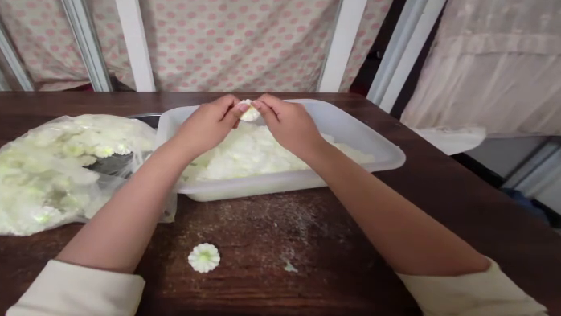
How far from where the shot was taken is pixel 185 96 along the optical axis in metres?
0.858

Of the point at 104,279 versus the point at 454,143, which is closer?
the point at 104,279

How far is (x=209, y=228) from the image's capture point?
36.1 centimetres

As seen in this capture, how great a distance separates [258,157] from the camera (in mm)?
367

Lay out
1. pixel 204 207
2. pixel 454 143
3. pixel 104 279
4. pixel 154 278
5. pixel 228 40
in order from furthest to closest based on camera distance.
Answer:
pixel 454 143, pixel 228 40, pixel 204 207, pixel 154 278, pixel 104 279

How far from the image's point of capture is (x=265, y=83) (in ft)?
2.742

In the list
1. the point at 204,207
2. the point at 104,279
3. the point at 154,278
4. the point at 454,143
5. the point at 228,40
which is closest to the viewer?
the point at 104,279

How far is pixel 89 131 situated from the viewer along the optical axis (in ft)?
1.397

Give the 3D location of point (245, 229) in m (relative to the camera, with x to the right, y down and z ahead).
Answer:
(-0.048, 0.119, 0.370)

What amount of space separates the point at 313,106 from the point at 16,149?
0.551 metres

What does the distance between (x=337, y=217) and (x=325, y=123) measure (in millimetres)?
231

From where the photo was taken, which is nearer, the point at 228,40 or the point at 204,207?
the point at 204,207

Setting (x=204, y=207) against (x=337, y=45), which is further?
(x=337, y=45)

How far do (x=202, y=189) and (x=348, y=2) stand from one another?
0.721 metres

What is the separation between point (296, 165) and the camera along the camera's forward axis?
1.261 ft

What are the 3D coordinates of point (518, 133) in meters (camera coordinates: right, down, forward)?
(0.840, -0.142, 1.119)

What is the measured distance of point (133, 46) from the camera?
0.569 meters

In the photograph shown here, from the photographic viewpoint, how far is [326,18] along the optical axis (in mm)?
672

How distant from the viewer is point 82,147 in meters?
0.410

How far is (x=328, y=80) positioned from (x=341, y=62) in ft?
0.271

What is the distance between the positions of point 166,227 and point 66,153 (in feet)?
0.832

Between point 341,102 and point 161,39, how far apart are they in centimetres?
63.6

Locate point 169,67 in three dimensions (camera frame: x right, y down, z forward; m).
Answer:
(-0.353, -0.379, 0.709)
